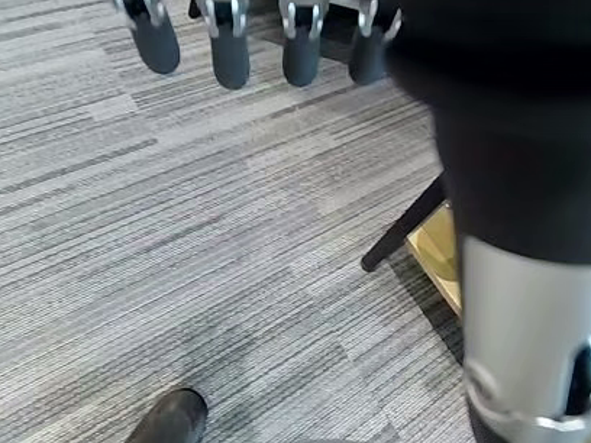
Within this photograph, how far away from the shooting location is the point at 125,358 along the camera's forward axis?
560 millimetres

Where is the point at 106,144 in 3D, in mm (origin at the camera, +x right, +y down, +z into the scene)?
(-290, -118, 684)

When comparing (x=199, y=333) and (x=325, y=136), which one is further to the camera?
(x=325, y=136)

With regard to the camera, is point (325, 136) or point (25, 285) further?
point (325, 136)

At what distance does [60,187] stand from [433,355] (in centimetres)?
59.5

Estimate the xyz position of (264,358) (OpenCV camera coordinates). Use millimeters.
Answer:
(-43, 185, 603)

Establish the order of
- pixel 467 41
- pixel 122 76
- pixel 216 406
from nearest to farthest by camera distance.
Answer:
pixel 467 41, pixel 216 406, pixel 122 76

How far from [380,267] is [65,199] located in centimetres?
47.8

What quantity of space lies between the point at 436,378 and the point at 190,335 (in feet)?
1.170

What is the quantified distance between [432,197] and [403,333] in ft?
0.804

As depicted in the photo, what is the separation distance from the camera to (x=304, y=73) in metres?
0.194

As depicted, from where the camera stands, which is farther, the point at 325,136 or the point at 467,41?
the point at 325,136

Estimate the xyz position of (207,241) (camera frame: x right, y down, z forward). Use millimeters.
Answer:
(-129, 29, 655)

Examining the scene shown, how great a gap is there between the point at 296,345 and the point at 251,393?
0.089 meters

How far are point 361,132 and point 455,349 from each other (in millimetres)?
406

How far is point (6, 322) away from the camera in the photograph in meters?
0.547

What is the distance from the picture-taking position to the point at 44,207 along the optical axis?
0.617 m

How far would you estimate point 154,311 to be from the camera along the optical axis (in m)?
0.592

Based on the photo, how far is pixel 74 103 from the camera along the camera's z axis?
703mm

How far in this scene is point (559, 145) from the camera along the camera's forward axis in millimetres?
50

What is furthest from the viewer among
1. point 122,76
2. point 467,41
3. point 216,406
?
point 122,76

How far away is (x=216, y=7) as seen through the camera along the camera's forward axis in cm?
15.7

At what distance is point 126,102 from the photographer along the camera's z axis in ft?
2.395
